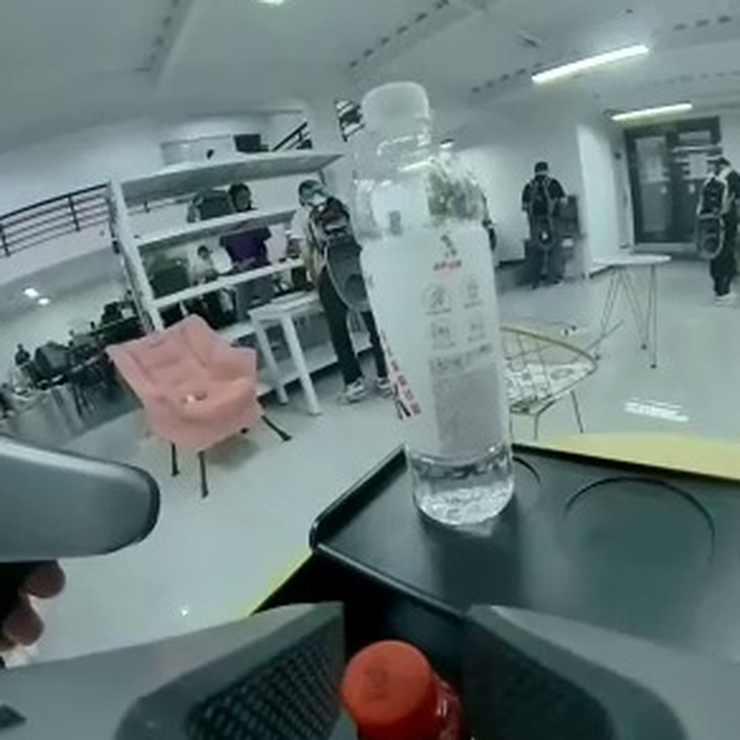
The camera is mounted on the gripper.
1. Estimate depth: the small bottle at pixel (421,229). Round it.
0.15 m
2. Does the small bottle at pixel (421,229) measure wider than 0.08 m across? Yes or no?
no
